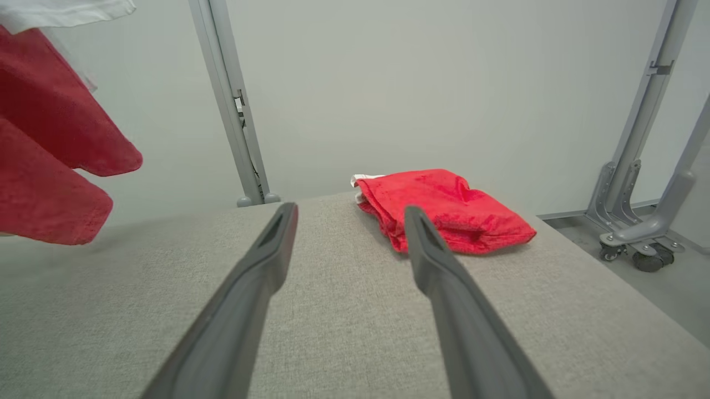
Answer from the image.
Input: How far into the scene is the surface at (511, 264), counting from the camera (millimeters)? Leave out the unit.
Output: 263
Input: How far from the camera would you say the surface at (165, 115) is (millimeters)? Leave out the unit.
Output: 580
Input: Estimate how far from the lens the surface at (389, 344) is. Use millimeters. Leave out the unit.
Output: 195
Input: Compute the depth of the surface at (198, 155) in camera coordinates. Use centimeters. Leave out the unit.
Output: 62.9
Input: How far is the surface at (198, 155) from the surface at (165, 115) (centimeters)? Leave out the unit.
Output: 10.7
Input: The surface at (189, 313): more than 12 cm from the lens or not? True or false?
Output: True
